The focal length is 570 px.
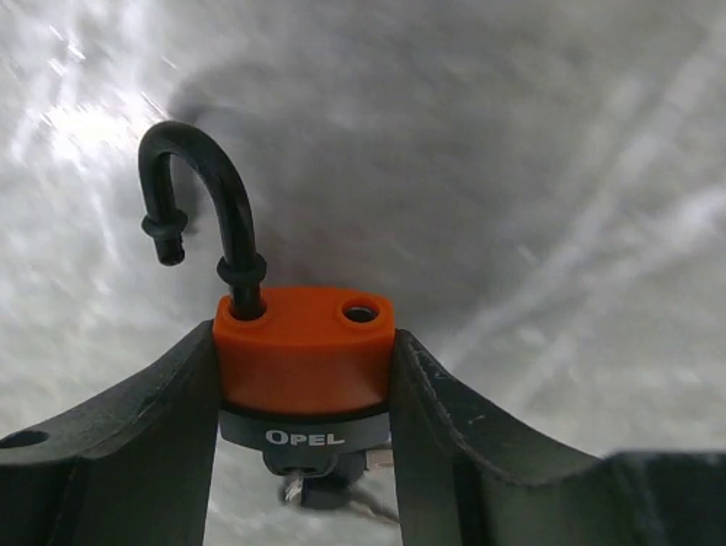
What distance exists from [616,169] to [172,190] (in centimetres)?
11.2

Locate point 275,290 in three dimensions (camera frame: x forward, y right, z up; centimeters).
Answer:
(13.9, -2.1, -0.4)

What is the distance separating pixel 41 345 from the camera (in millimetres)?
161

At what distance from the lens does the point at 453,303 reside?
0.17 meters

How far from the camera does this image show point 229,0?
12.0cm

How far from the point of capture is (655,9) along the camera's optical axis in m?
0.13

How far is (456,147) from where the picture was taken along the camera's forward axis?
14.2cm

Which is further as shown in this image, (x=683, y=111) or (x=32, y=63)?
(x=683, y=111)

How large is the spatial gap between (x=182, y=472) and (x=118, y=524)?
0.095 ft

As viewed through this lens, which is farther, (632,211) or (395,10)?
(632,211)

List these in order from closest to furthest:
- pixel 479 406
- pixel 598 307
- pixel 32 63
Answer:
pixel 479 406 → pixel 32 63 → pixel 598 307

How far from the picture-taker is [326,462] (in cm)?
14.2

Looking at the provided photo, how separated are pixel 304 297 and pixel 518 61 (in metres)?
0.07

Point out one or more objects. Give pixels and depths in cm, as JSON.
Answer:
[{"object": "padlock", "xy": [303, 353], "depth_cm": 12.6}, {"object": "shackle", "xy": [217, 194], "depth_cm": 11.0}]

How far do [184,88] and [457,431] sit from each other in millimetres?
97

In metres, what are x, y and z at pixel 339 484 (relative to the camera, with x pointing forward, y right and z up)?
(0.185, -0.008, -0.069)

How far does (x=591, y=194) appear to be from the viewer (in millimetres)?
153

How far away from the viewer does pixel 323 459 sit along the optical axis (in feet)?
0.46
